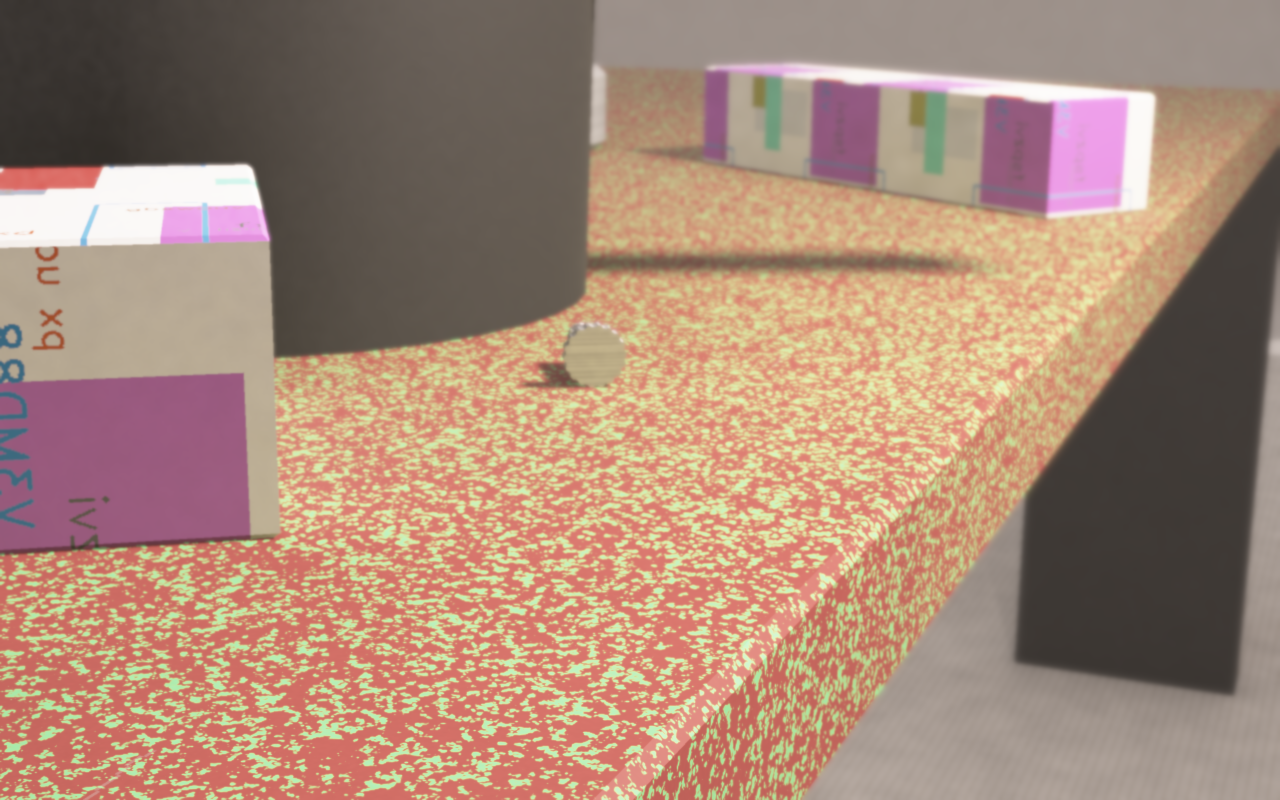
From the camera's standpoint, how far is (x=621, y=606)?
0.744ft

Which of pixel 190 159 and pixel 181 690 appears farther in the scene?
pixel 190 159

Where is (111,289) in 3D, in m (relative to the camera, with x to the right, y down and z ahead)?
(-0.069, -0.014, 0.239)

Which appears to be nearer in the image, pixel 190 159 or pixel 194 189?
pixel 194 189

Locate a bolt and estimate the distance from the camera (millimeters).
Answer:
(593, 354), 340 millimeters

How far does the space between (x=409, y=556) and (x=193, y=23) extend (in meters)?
0.146

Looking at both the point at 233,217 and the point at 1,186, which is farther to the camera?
the point at 1,186

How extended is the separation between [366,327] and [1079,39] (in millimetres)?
4152

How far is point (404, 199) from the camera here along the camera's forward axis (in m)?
0.368

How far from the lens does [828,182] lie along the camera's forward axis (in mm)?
659

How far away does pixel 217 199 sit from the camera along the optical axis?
0.276 m

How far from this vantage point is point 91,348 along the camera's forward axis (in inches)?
9.44

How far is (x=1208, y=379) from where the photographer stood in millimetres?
2356

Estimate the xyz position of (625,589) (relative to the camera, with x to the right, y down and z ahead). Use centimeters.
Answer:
(-0.2, 2.4, 23.3)

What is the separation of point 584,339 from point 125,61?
0.102 meters

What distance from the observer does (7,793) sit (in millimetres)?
175

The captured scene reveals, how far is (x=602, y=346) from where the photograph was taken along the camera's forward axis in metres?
0.340

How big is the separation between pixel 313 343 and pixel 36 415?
12.7cm
